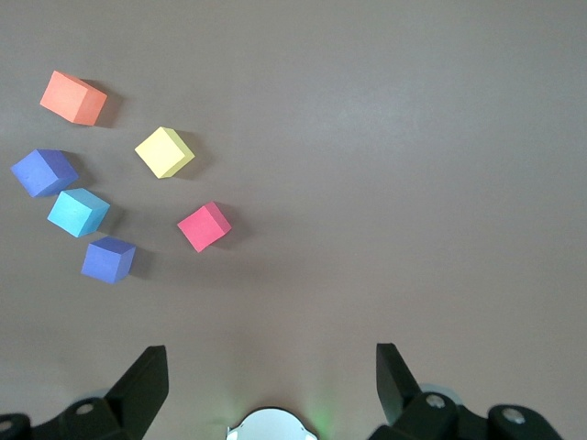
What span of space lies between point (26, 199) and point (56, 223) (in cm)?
12.4

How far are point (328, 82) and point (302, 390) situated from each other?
60.4 centimetres

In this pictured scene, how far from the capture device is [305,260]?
26.62 inches

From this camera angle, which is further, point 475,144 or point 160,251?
point 160,251

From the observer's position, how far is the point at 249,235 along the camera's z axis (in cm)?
67.1

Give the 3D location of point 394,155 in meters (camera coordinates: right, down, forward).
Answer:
(0.177, -0.119, 0.636)

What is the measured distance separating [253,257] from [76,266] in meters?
0.351

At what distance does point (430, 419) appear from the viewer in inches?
3.80

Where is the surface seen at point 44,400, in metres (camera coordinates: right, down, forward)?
(-0.536, 0.381, 0.750)

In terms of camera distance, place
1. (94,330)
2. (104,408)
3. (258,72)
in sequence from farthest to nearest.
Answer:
(94,330), (258,72), (104,408)

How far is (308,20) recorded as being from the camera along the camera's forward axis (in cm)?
60.0

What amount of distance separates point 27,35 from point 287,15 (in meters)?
0.458

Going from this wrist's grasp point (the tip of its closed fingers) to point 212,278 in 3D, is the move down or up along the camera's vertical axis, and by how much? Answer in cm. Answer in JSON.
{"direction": "down", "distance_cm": 5.1}

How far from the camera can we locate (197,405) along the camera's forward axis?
2.431 feet

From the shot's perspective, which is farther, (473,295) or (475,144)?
(473,295)

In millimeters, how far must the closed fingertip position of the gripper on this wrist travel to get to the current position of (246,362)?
607

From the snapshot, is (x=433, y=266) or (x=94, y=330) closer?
(x=433, y=266)

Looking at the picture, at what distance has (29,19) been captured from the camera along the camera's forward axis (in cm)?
61.4

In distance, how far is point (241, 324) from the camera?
704 mm

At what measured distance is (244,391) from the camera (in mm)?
731

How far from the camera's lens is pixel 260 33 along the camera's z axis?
60.7 centimetres

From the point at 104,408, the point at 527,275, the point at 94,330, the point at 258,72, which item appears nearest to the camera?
the point at 104,408

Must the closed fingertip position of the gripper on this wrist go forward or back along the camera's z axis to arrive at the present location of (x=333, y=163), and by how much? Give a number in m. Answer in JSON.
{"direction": "forward", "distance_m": 0.478}

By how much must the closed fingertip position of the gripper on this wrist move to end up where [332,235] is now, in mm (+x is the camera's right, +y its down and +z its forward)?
(79, -34, 502)

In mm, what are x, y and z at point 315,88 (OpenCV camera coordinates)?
(34, -233, 620)

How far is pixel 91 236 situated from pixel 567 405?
1005 millimetres

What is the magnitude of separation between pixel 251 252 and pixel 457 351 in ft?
1.481
